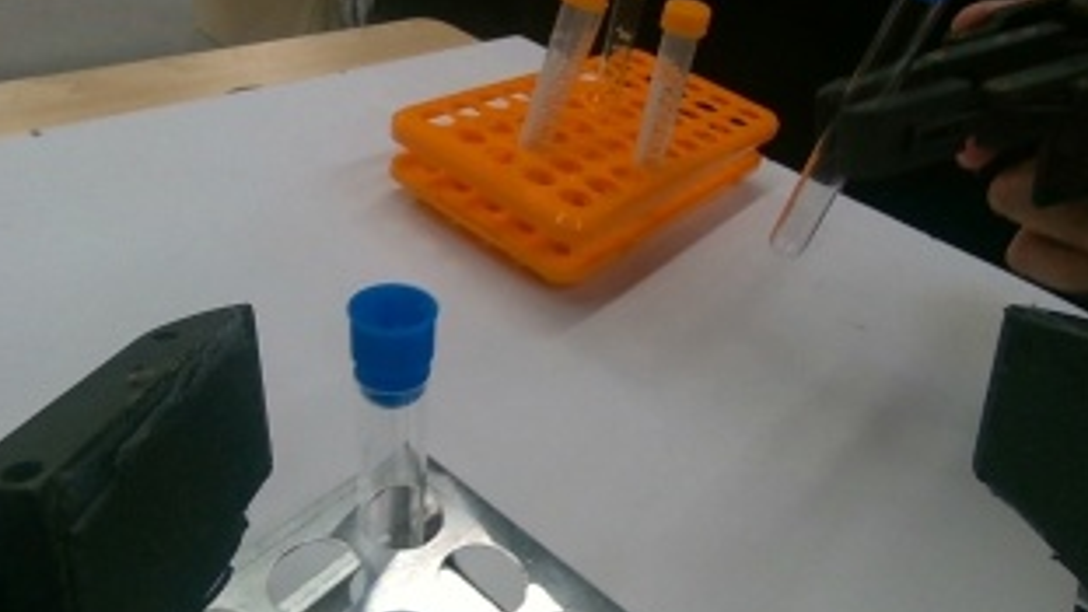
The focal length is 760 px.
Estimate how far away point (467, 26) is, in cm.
148.1
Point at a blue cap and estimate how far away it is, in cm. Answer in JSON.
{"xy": [390, 309], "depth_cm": 14.2}
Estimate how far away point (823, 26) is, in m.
1.029
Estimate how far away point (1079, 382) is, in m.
0.081
